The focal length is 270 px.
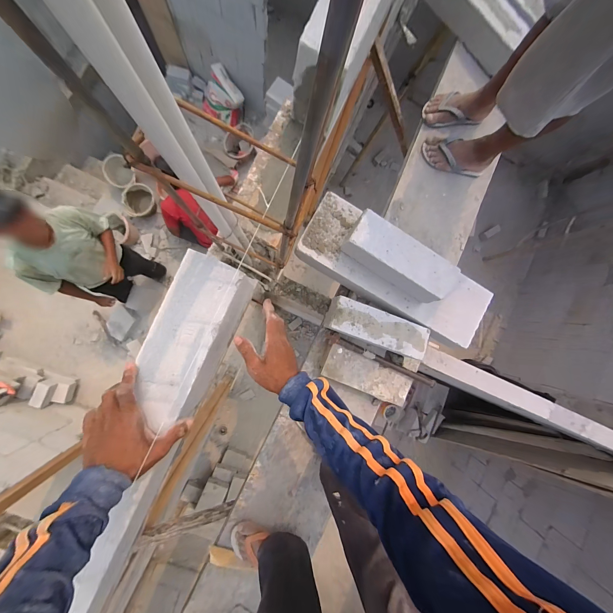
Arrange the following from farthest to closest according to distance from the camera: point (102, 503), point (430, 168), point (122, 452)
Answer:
point (430, 168)
point (122, 452)
point (102, 503)

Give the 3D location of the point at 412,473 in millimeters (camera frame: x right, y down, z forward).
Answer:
(128, 201, 323)

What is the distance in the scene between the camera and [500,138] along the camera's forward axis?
802mm

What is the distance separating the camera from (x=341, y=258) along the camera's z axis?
2.579 ft

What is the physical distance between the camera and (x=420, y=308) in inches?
31.85

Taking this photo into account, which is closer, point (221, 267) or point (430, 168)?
point (221, 267)

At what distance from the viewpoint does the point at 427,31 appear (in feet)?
4.757

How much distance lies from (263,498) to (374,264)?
83.5 centimetres

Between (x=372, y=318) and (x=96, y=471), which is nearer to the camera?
(x=96, y=471)

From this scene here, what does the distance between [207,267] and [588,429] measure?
162.4 centimetres

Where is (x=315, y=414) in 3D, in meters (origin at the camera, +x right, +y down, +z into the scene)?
(0.014, 0.158, 0.392)

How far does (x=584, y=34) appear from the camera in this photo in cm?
44.6

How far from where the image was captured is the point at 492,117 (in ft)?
3.112

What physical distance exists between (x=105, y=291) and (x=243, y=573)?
2157 mm

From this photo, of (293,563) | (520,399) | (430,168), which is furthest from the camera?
(520,399)

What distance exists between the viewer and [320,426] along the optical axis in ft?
1.269

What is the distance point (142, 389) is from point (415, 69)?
2070 mm

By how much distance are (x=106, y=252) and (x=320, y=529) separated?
1853 millimetres

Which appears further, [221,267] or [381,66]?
[381,66]

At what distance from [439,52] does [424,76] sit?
0.552 feet

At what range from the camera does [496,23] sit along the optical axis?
91.0cm

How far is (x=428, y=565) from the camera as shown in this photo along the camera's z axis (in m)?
0.252

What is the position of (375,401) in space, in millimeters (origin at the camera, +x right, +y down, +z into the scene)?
(244, 336, 947)
